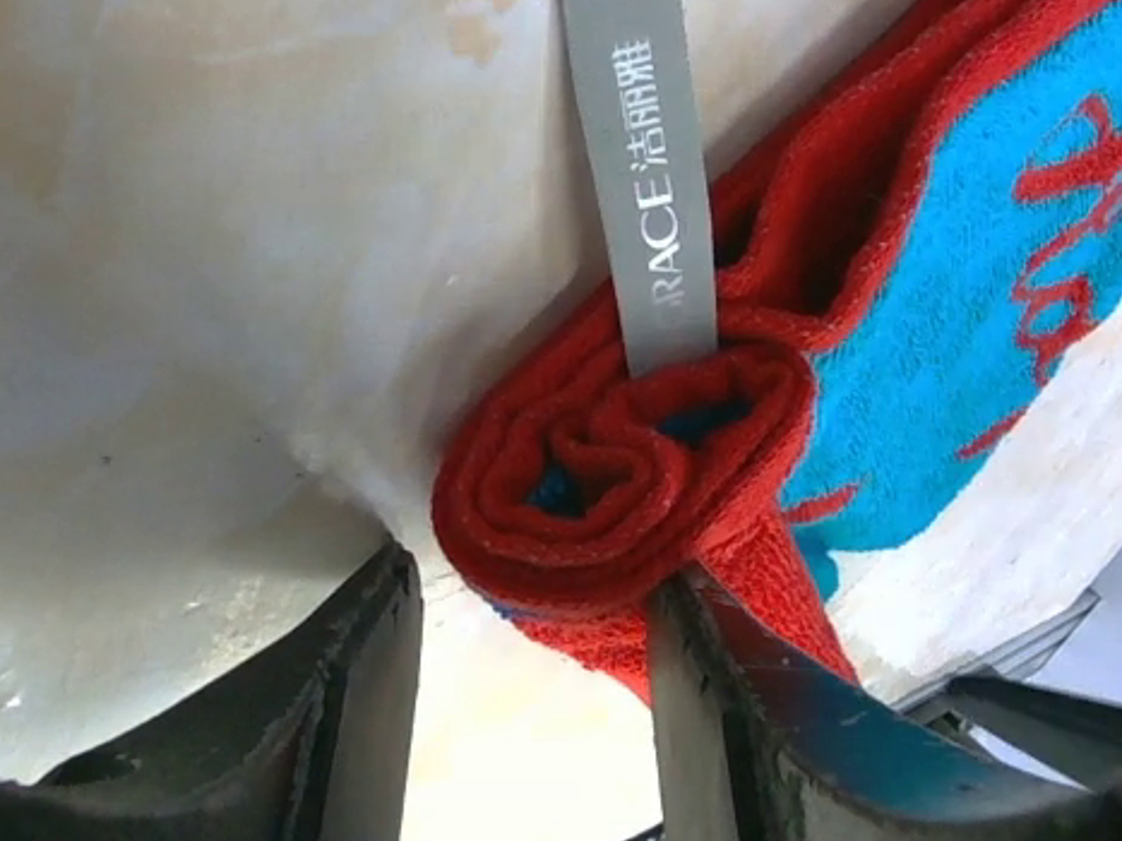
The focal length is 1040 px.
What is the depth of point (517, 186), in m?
0.12
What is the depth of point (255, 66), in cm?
9.0
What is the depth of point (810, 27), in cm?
13.6
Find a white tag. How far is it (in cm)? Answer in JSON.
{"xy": [621, 1], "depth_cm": 10.9}
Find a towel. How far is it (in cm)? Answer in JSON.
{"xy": [1031, 145], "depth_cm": 16.3}
